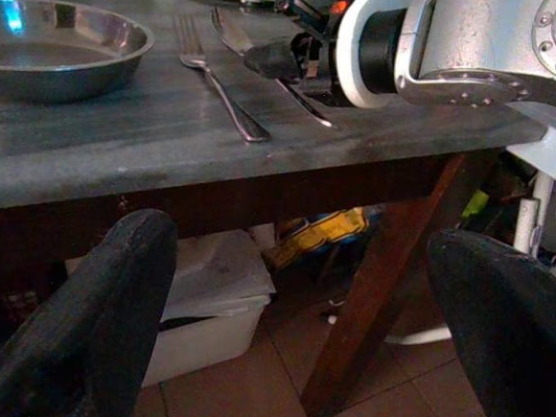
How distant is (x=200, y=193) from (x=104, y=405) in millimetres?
204

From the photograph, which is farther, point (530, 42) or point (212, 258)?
point (212, 258)

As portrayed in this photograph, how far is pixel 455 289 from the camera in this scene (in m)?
0.088

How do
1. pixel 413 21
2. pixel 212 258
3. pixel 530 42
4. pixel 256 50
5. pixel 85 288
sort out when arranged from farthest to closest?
pixel 212 258, pixel 256 50, pixel 413 21, pixel 530 42, pixel 85 288

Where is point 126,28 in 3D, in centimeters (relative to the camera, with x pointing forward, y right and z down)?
(30.6, -12.1, -14.4)

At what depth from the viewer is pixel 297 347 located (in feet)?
3.090

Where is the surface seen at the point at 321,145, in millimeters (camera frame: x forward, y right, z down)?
(251, 28, -41)

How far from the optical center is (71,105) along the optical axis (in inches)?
9.61

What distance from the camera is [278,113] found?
0.276 meters

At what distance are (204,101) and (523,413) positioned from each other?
0.259 metres

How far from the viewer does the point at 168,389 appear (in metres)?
0.819

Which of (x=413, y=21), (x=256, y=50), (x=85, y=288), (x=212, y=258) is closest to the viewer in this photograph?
(x=85, y=288)

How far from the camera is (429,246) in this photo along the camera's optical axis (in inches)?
4.01

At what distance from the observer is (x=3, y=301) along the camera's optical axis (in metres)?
0.791

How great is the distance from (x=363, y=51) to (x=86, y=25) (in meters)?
0.222

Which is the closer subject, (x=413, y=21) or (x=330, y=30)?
(x=413, y=21)

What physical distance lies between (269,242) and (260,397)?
34.0cm

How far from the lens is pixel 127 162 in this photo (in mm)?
210

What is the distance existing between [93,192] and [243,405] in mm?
753

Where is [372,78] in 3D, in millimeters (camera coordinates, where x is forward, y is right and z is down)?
(225, 55, -76)

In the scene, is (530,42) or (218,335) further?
(218,335)

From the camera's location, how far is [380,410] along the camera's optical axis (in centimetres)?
85.6

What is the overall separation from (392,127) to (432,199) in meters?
0.168
